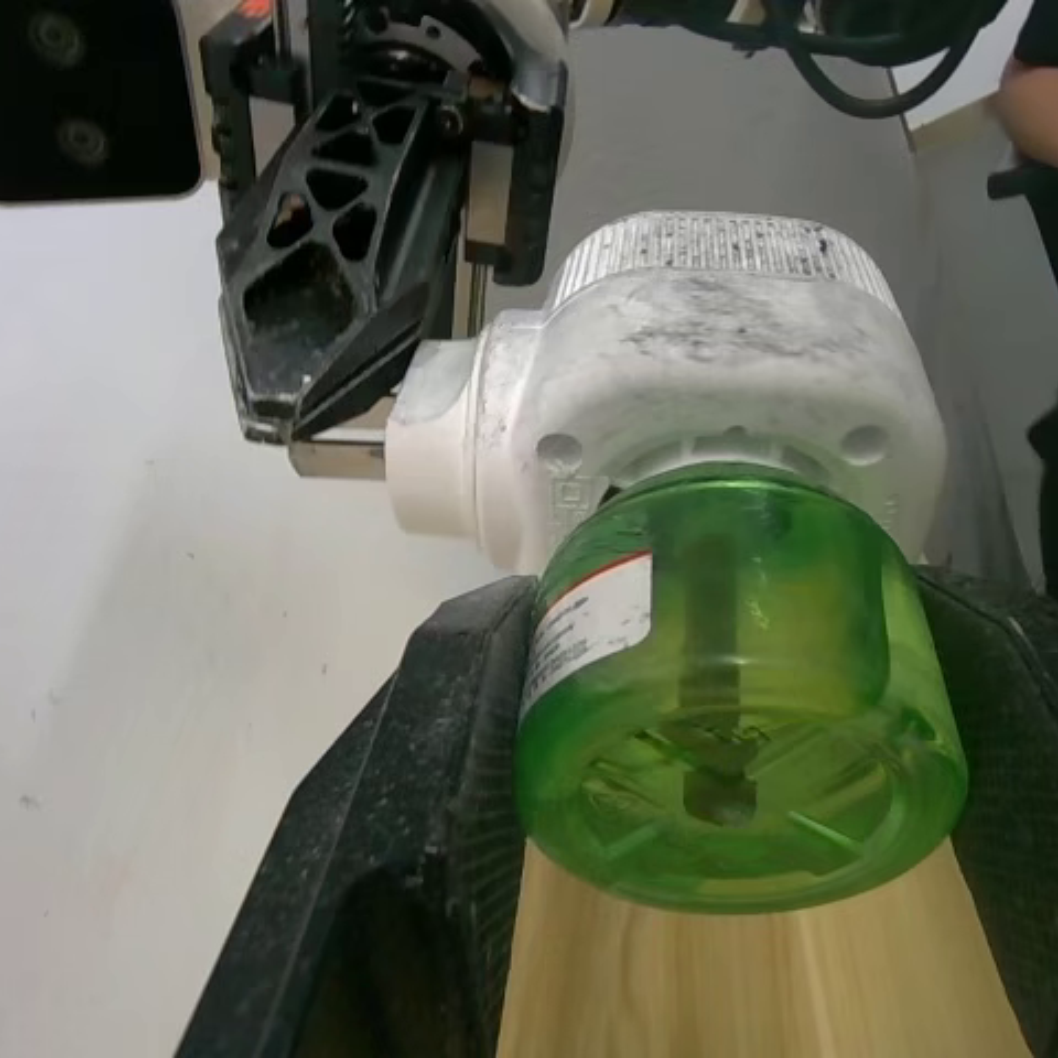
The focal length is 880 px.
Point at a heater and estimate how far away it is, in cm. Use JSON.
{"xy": [697, 353], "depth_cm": 9.2}
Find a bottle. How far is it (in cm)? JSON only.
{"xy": [719, 704], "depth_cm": 6.7}
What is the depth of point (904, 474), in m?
0.098
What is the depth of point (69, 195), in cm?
15.9
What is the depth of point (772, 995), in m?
0.311
